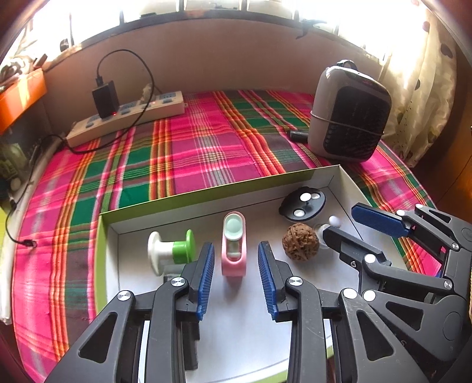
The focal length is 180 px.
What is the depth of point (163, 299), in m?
0.07
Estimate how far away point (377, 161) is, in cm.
25.7
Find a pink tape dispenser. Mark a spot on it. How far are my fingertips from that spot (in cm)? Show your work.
Where the fingertips would meet: pixel (235, 247), depth ≈ 13.1 cm
Pink tape dispenser: pixel (233, 244), depth ≈ 13.1 cm
Forward = object depth - fingertip depth = 13.1 - 13.1 = 0.0 cm
Right of the fingertips ≈ -0.1 cm
Down from the fingertips ≈ -0.3 cm
Straight-line distance = √(forward² + right² + down²) = √(0.0² + (-0.1)² + (-0.3)²) = 0.3 cm
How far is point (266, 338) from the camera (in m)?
0.10
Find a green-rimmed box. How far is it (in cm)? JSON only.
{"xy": [236, 323], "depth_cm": 11.1}
